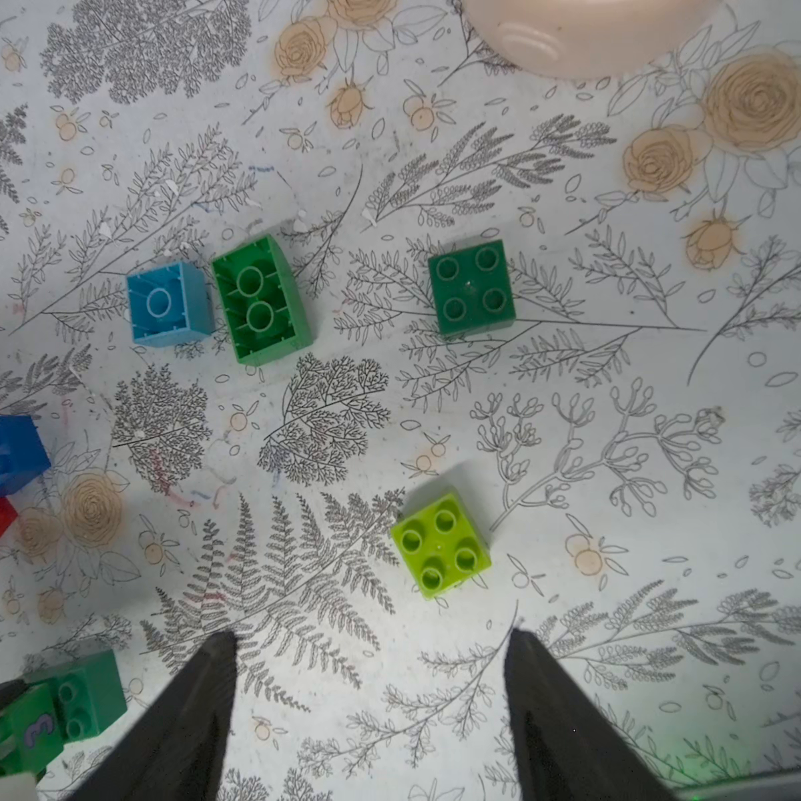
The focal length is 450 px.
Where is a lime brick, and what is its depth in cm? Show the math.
Pixel: (440, 546)
Edges: (406, 564), (474, 526)
Span in pixels = sqrt((474 - 406)^2 + (564 - 526)^2) = 78 px
Physical span ≈ 3.2 cm
Depth = focal length * physical span / span in pixels = 450 * 3.2 / 78 = 18.5 cm
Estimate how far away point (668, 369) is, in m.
0.188
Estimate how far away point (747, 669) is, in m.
0.179
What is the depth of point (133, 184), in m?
0.246
